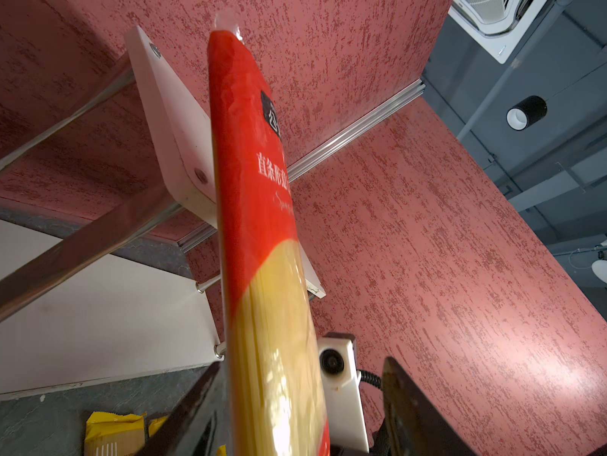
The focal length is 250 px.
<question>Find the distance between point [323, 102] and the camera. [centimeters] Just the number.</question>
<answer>65.6</answer>
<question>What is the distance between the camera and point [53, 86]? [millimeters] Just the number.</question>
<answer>331</answer>
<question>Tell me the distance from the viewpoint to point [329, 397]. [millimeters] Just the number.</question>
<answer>221</answer>
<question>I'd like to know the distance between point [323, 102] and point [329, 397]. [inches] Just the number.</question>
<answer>24.3</answer>
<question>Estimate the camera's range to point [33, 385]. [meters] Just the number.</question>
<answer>0.271</answer>
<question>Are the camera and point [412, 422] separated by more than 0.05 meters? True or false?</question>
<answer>true</answer>
